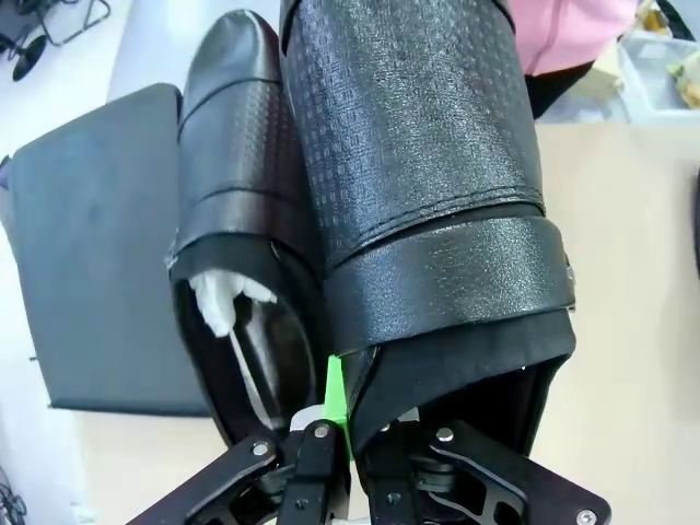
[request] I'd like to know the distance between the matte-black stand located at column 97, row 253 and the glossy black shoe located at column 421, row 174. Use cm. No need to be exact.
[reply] Somewhere around 28 centimeters.
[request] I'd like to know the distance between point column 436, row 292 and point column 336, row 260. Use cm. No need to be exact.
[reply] Somewhere around 3 centimeters.
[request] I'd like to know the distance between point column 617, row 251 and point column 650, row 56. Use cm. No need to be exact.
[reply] Somewhere around 153 centimeters.
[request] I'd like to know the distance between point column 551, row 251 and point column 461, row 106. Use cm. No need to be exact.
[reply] Somewhere around 5 centimeters.
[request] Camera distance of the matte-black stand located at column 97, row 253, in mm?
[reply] Estimated at 273 millimeters.
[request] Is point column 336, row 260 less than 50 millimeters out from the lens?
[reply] No
